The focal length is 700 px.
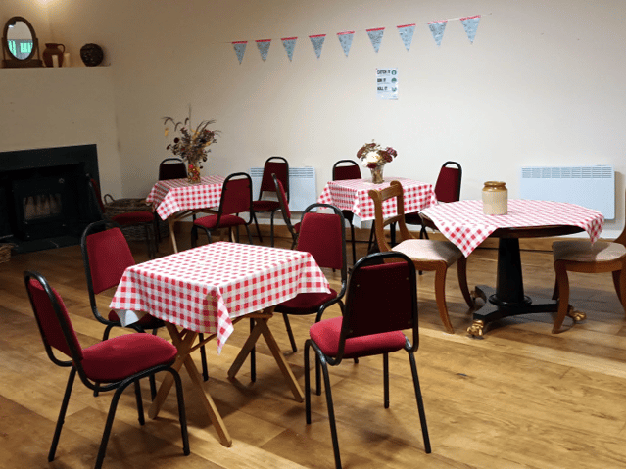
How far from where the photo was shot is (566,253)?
13.7ft

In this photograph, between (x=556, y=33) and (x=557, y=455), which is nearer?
(x=557, y=455)

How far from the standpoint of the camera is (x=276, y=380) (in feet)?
12.2

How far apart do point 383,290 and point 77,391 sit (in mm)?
1939

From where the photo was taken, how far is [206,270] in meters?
3.15

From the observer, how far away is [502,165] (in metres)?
6.29

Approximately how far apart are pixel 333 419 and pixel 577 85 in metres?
4.27

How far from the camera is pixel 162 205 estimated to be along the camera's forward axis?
6182 millimetres

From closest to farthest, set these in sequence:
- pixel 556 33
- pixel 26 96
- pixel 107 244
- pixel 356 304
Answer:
pixel 356 304
pixel 107 244
pixel 556 33
pixel 26 96

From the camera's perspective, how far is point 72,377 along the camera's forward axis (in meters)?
2.93

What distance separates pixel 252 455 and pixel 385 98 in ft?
14.8

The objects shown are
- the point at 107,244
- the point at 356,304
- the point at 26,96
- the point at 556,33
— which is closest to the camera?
the point at 356,304

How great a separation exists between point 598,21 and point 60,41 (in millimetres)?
6202

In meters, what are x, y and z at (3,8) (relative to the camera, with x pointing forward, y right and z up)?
(7.79, -3.44, 2.51)

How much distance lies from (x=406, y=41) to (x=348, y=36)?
2.01ft

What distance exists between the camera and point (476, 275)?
5525 millimetres

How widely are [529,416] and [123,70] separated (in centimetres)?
669

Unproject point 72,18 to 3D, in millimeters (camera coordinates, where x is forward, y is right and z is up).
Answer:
(8484, -2905, 2620)

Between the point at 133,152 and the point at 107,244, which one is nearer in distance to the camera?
the point at 107,244

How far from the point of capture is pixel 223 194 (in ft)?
19.3

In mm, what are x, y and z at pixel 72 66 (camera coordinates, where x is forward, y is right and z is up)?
(8544, -2938, 2054)

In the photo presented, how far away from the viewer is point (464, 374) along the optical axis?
3656mm

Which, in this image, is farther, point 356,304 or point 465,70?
point 465,70
